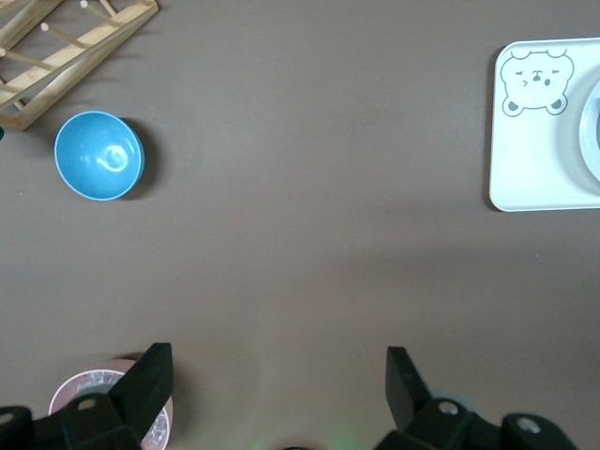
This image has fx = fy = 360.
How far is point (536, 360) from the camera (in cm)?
65.6
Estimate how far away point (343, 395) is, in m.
0.674
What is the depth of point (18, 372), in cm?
67.0
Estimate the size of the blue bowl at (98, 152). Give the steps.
Physical span ≈ 13.5 cm
Edges: (65, 123), (131, 188)
Apparent span = √((131 − 65)² + (188 − 123)²) = 93 px
